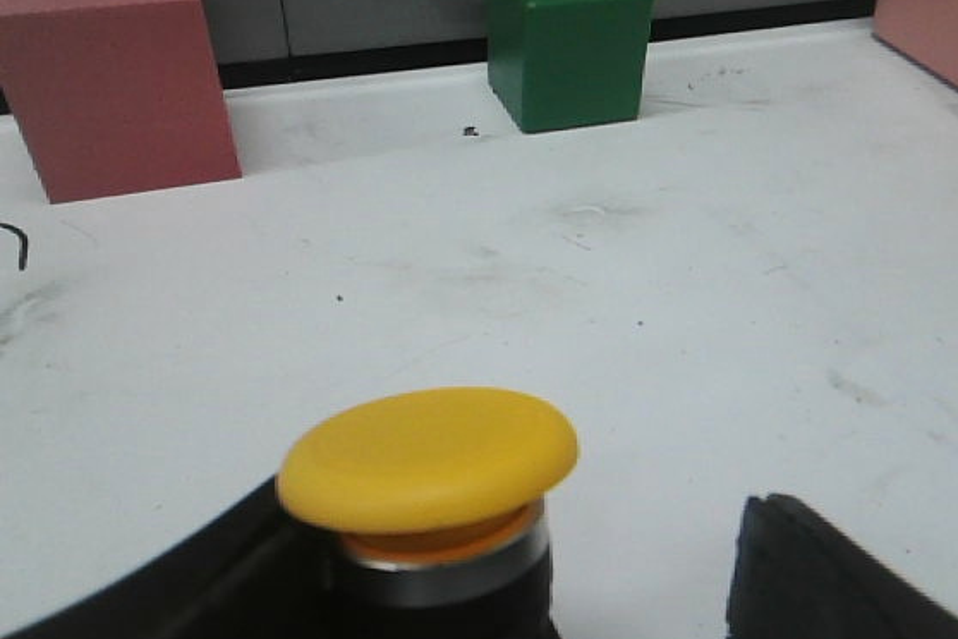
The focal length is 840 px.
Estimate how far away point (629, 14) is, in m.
0.302
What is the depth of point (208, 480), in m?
0.191
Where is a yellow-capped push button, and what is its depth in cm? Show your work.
Position in the image: (452, 457)
Edge pixels: (279, 486), (575, 436)
Apparent size = √((575 - 279)² + (486 - 436)²) = 300 px
Actual size ≈ 3.7 cm
Distance from the camera = focal length · actual size / apparent size = 840 · 3.7 / 300 = 10.4 cm
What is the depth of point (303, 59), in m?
0.344
